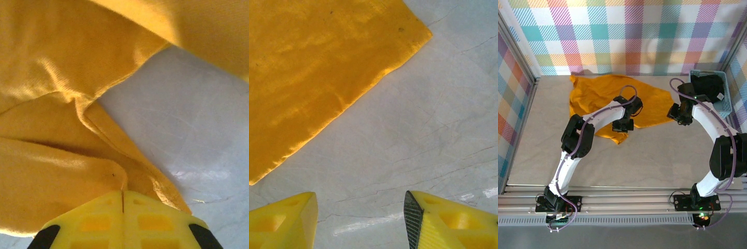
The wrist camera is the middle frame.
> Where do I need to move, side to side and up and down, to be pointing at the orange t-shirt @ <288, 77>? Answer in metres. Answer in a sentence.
The in-plane displacement between the gripper axis and the orange t-shirt @ <288, 77> amounts to 0.074 m left and 0.023 m up.
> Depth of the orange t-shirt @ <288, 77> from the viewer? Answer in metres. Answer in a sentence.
Seen from the camera, the orange t-shirt @ <288, 77> lies at a depth of 0.210 m.
